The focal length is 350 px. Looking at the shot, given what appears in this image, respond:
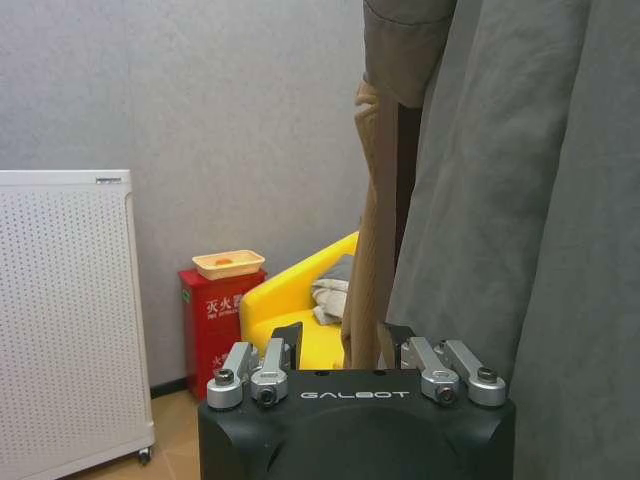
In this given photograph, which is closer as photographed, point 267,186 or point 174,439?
point 174,439

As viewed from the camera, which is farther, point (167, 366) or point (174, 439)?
point (167, 366)

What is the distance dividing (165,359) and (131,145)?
0.883 metres

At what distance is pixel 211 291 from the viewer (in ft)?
4.509

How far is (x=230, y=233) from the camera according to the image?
1527 mm

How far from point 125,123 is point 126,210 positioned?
0.392 m

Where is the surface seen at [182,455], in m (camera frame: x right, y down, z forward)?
(-0.452, 0.758, 1.226)

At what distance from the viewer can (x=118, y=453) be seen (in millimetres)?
1159

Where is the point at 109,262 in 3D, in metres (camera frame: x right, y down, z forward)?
(-0.619, 0.065, 1.073)

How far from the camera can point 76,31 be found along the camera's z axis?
1.152m

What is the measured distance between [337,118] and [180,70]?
0.730 meters

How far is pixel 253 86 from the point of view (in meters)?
1.471

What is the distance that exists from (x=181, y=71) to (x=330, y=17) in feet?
2.438

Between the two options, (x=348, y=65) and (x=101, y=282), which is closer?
(x=101, y=282)

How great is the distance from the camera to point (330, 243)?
70.44 inches

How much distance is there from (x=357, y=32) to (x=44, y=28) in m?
1.254

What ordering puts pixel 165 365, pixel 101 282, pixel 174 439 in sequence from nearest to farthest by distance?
pixel 101 282
pixel 174 439
pixel 165 365

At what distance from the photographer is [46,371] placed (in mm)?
1027

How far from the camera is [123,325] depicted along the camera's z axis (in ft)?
3.665

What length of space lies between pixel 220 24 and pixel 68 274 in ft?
3.536

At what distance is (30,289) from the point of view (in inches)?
38.56

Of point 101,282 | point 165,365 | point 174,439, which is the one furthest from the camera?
point 165,365

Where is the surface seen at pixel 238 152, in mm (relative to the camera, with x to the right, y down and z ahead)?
(-304, -378, 1487)
